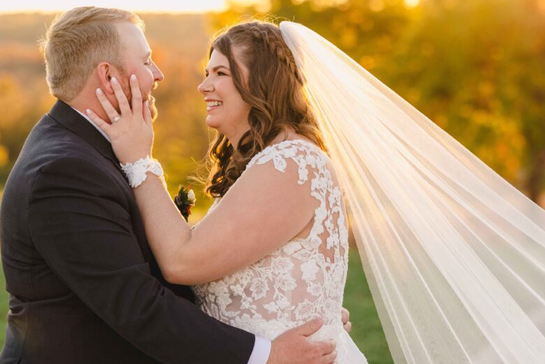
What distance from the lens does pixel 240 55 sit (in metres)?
3.29

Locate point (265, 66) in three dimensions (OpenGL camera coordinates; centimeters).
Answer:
(-3, 51, -330)

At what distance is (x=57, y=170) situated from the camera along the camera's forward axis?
2.62 m

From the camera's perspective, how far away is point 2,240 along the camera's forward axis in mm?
2872

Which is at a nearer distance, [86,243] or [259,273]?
[86,243]

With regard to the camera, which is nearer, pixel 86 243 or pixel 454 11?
pixel 86 243

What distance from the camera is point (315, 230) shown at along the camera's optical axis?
10.00 ft

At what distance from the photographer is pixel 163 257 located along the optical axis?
9.19 feet

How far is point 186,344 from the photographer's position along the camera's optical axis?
264cm

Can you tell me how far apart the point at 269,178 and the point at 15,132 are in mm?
74729

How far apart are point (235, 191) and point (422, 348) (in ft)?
3.41

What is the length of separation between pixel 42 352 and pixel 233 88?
136 centimetres

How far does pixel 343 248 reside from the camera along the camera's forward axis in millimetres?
3249

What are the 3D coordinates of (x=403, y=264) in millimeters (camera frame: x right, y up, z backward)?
(562, -356, -3251)

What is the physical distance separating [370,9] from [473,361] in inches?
747

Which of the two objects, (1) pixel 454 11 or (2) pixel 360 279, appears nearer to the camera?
(2) pixel 360 279

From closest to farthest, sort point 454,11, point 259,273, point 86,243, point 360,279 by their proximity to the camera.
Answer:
point 86,243
point 259,273
point 360,279
point 454,11

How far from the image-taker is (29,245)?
2.71 metres

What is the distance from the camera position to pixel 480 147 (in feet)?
58.9

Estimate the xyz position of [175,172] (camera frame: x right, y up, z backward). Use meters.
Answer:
(-3.18, 0.30, -24.50)

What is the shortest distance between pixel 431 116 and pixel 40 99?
5891 cm

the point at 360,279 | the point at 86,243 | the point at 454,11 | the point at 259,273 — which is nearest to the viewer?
the point at 86,243

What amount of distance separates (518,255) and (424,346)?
0.55m
